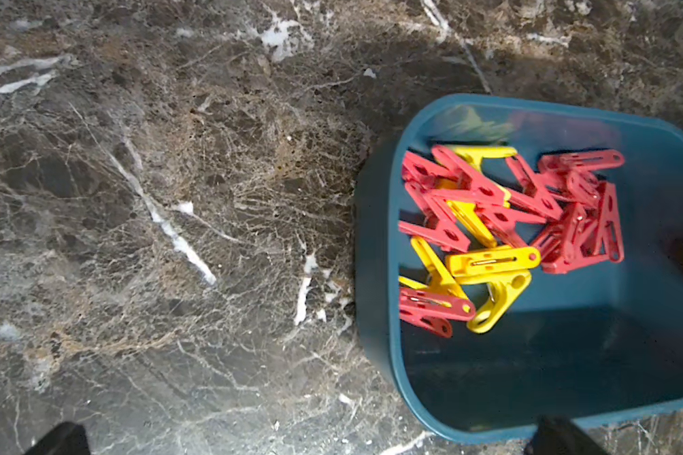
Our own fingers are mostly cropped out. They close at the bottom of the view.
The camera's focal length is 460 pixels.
Input: How far laterally do the gripper fingers have to travel to be aligned with the red clothespin at 441,232? (Unit: centimetres)
Output: Right 8.5 cm.
Input: How far ahead of the fingertips, along the gripper's axis, is the red clothespin at 441,232? (Unit: centimetres)
Output: 18.0 cm.
